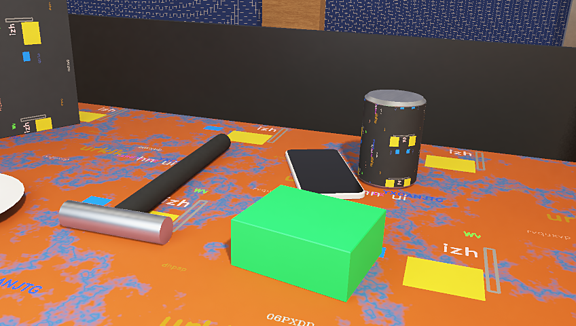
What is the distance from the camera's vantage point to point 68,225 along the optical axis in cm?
51.2

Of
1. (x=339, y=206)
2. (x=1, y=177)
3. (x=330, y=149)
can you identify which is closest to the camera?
(x=339, y=206)

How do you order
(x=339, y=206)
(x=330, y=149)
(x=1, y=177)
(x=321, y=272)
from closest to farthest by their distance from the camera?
(x=321, y=272) < (x=339, y=206) < (x=1, y=177) < (x=330, y=149)

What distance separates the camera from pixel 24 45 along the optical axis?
762mm

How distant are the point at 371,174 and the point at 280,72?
552mm

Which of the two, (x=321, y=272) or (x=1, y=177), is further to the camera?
(x=1, y=177)

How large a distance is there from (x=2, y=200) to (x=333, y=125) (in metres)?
0.72

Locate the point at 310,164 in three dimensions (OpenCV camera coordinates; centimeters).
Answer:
(3.0, 0.1, 69.0)

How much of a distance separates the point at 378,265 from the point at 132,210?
24.6 centimetres

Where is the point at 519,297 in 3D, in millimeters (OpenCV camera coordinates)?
(192, 112, 432)

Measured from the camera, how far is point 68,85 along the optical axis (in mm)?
825

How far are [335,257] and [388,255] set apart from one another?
0.10m

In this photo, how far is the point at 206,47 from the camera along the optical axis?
1.17 meters

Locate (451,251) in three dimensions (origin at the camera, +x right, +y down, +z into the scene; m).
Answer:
(0.157, 0.085, 0.501)

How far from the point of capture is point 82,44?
1261 millimetres

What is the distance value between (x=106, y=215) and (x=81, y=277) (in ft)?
0.24

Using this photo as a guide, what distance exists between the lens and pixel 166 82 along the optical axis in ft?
4.02

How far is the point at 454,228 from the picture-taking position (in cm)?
54.6

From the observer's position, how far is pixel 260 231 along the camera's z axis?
437 millimetres

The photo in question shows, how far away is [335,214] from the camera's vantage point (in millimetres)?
464

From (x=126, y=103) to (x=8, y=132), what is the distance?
512mm

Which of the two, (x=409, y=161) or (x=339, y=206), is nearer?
(x=339, y=206)

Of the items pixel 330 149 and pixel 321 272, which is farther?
pixel 330 149
